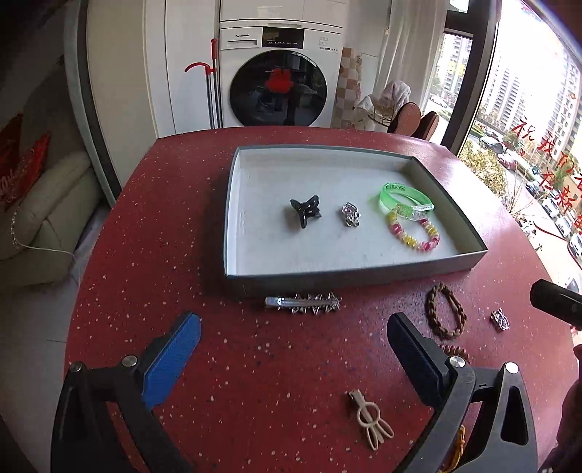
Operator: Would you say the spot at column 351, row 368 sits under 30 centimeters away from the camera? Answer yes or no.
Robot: Yes.
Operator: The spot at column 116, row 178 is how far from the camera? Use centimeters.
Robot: 76
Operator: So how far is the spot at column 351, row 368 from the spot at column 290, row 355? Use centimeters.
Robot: 5
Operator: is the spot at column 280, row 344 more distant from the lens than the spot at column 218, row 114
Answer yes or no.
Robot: No.
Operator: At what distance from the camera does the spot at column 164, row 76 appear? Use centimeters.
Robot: 67
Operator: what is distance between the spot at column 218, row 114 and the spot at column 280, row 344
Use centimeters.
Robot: 96
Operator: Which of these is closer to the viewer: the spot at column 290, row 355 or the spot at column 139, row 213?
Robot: spot at column 290, row 355
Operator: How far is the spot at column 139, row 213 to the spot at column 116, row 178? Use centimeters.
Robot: 86
